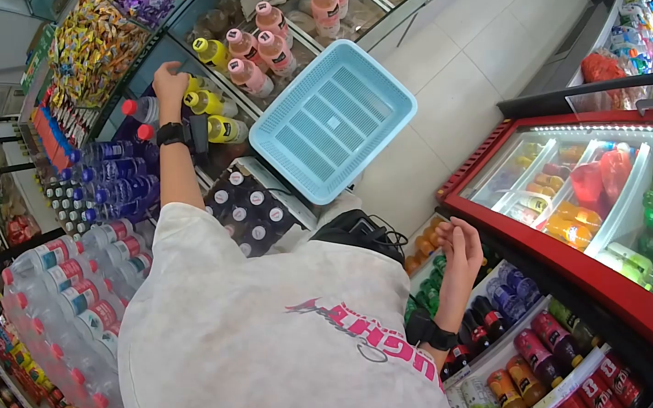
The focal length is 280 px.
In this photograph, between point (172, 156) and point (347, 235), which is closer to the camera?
point (172, 156)

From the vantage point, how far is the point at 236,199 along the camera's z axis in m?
0.698

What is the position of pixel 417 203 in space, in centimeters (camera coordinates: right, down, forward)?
(50.3, -0.2, 150.8)

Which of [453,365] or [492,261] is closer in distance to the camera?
[453,365]

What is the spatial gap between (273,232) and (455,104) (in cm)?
127.1

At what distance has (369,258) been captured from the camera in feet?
1.640

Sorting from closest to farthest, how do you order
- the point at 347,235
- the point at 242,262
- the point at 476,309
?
the point at 242,262
the point at 347,235
the point at 476,309

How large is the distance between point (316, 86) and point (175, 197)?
1.515ft

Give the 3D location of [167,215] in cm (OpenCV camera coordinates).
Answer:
(-22.5, 1.5, 35.6)

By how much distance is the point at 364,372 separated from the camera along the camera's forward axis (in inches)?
8.79

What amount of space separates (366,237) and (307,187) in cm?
20.7

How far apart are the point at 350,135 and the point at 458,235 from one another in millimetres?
389

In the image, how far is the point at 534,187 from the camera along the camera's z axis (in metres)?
0.941

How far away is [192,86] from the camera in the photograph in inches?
21.37

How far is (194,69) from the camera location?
0.823 metres

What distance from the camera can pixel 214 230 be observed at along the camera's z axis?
1.083 feet

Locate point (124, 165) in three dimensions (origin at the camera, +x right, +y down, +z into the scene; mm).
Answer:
(-518, -105, 586)

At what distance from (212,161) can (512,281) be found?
1.002 m

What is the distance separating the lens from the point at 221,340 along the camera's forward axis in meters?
0.194

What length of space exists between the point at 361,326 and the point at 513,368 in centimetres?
61.2

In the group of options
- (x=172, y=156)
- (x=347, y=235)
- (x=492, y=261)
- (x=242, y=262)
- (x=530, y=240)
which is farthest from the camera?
(x=492, y=261)

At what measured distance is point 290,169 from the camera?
67.1 centimetres
